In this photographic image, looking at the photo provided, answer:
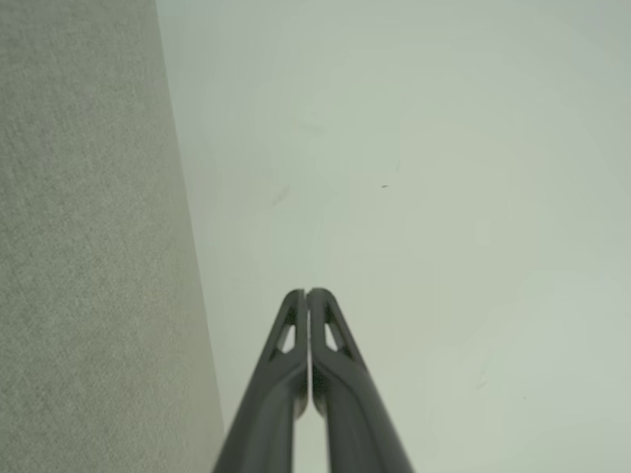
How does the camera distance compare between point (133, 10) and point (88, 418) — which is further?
point (133, 10)

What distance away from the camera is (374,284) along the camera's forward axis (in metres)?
0.708

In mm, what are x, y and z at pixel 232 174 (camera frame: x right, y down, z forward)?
(-129, -96, 613)

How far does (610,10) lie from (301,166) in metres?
0.444

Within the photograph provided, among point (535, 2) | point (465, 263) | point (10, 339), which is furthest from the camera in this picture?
point (465, 263)

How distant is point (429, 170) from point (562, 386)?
0.564 meters

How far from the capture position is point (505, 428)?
0.845 metres

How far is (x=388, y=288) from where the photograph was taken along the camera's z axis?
2.333ft

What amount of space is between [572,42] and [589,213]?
0.271 m

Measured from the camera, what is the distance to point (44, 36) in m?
0.166

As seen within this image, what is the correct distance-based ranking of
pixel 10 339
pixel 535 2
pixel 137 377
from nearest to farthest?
pixel 10 339 < pixel 137 377 < pixel 535 2

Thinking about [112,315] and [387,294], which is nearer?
[112,315]

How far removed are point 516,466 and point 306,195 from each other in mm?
742

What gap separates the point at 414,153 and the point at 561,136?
21.5 cm

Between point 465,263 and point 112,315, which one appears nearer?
point 112,315

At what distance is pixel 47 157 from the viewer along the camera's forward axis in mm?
165

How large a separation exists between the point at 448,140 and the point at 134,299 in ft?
1.669

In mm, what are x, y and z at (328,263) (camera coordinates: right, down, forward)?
(22, 48, 686)

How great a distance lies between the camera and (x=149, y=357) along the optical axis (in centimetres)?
26.4

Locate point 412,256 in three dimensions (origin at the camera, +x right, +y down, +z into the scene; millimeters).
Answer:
(168, 35, 684)

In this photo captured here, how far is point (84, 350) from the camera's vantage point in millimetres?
184

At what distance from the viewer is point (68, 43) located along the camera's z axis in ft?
0.600

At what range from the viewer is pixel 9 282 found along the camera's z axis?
0.457ft
